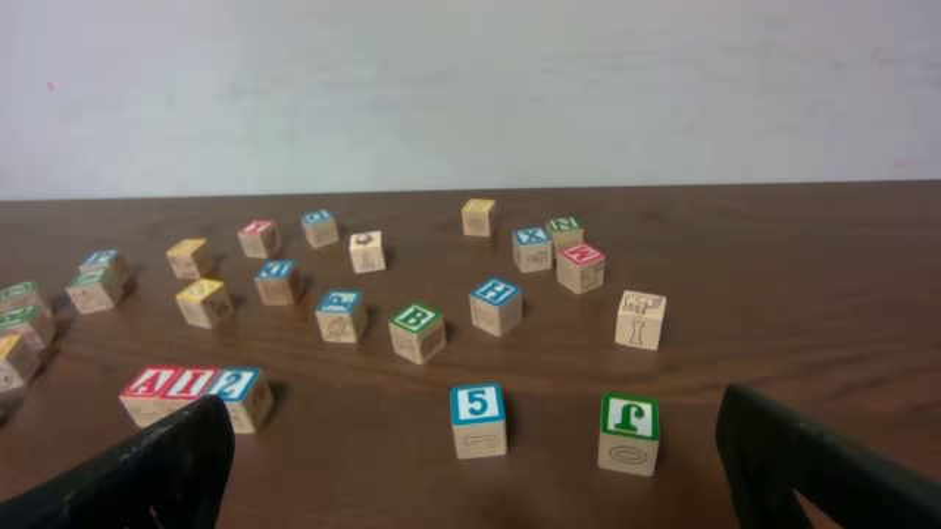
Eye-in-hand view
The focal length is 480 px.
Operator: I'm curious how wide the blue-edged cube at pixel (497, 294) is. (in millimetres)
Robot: Around 39 millimetres, I'd say.
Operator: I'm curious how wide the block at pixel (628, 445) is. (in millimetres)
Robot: Around 31 millimetres, I'd say.
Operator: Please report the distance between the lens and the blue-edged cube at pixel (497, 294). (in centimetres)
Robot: Its depth is about 37.0 centimetres.
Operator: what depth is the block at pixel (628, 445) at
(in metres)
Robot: 0.254 metres, roughly.
